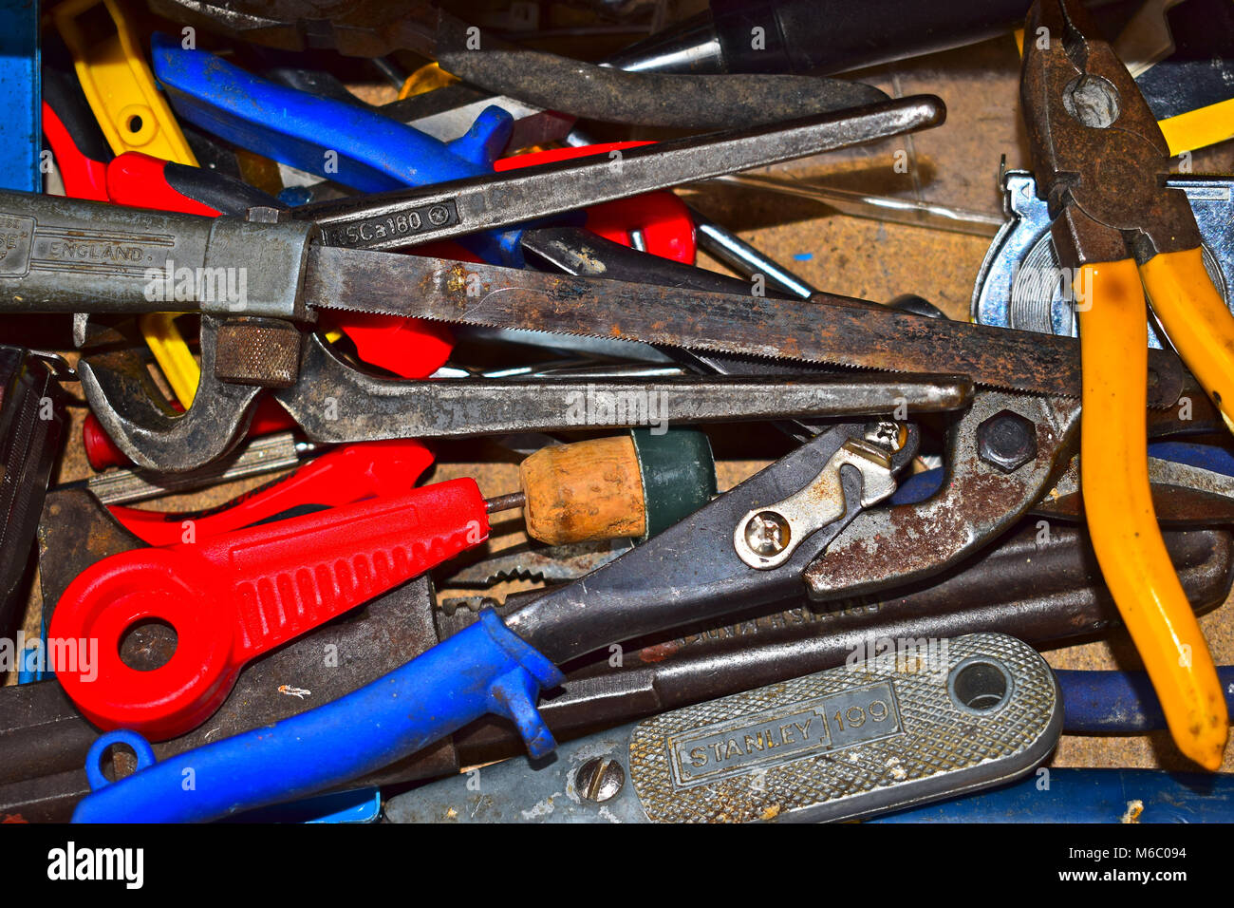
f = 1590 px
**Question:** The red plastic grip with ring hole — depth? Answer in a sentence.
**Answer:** It's roughly 0.321 m from the lens.

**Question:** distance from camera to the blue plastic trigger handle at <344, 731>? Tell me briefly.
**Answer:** About 0.312 m.

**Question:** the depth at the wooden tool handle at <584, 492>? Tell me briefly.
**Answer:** Looks like 0.322 m.

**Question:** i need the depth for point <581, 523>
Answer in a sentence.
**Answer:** It's roughly 0.325 m from the lens.

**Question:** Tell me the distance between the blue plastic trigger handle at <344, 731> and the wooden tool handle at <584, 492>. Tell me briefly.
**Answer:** Roughly 0.067 m in a straight line.

